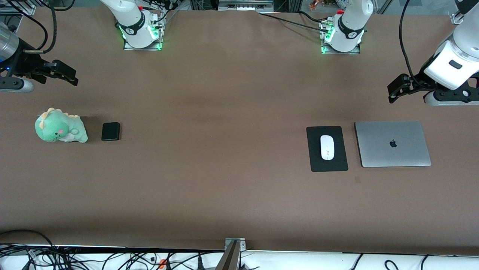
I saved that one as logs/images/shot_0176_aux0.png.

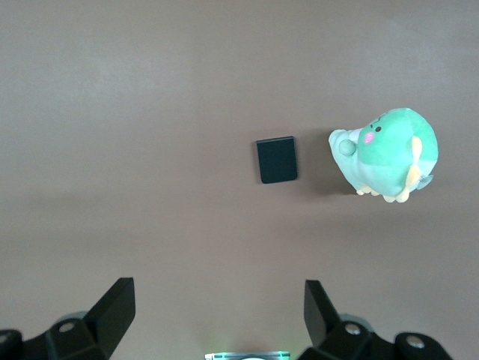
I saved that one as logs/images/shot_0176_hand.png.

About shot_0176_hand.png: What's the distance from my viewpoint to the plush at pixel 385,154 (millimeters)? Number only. 395
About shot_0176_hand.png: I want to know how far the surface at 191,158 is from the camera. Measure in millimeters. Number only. 567
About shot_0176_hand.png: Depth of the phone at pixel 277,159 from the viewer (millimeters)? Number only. 564
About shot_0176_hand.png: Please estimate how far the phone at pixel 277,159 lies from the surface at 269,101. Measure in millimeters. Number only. 110
